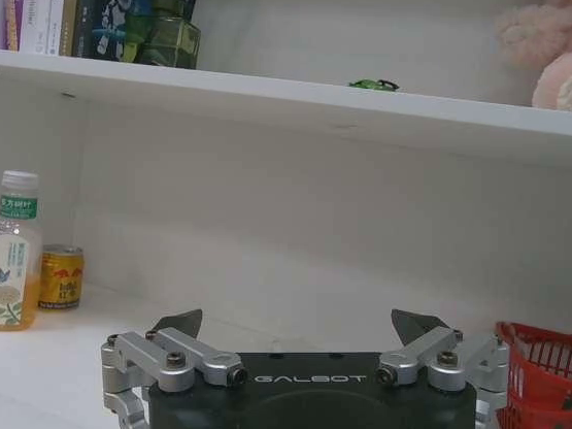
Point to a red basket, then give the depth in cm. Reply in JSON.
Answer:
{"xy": [554, 394], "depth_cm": 38.8}

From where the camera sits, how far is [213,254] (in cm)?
66.6

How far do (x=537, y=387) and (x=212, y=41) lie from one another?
62.7cm

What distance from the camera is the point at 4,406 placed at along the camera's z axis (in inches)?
14.15

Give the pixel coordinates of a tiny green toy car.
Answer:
(374, 84)

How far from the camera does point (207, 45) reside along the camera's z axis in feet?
2.133

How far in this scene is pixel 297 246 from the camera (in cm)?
62.8

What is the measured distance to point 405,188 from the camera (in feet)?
1.910

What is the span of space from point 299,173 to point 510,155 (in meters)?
0.281

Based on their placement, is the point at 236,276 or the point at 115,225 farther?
the point at 115,225

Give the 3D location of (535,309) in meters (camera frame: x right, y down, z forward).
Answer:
(0.335, 0.128, 0.547)

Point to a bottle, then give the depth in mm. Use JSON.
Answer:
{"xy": [6, 249], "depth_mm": 489}

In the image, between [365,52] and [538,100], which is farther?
[365,52]

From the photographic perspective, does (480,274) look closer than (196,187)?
Yes

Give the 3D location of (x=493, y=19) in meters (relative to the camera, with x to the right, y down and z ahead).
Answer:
(0.273, -0.258, 0.544)

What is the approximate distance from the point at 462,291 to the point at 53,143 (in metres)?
0.674

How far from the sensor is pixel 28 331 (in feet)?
1.695

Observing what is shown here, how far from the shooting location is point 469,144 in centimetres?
46.0

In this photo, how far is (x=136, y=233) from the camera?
702 millimetres

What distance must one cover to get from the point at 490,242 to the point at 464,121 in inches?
10.97
